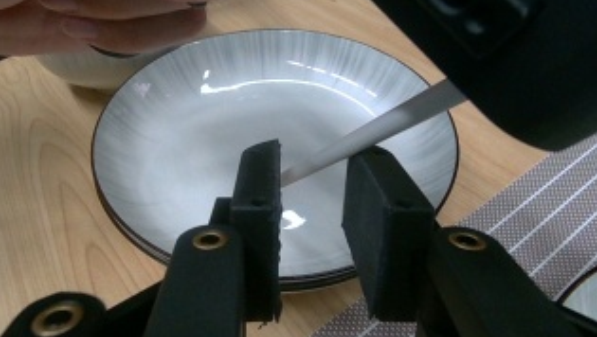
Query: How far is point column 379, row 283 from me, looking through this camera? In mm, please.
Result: 79 mm
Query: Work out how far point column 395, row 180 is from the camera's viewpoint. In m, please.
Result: 0.08 m
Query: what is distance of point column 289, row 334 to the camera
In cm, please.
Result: 17 cm
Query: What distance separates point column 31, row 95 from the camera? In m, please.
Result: 0.28 m
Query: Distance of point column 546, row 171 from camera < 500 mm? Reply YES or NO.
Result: YES
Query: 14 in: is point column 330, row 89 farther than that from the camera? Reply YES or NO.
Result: NO
